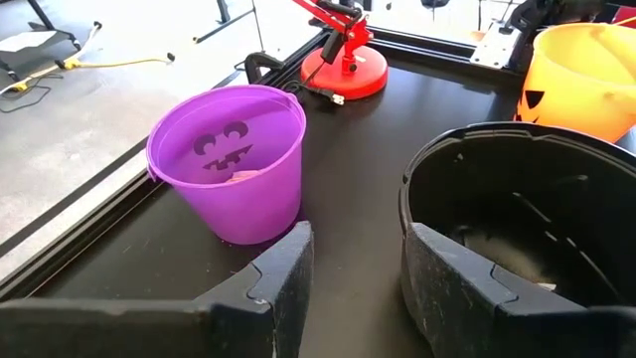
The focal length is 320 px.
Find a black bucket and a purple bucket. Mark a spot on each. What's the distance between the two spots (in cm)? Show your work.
Black bucket: at (518, 192), depth ≈ 28.1 cm
Purple bucket: at (233, 130), depth ≈ 37.4 cm
Gap across the image ≈ 28.4 cm
Depth gap = 37.4 − 28.1 = 9.3 cm
Total distance = √(gap across the image² + depth gap²) = √(28.4² + 9.3²) = 29.9 cm
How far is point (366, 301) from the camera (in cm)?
29.9
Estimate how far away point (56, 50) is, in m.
2.628
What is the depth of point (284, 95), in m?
0.327
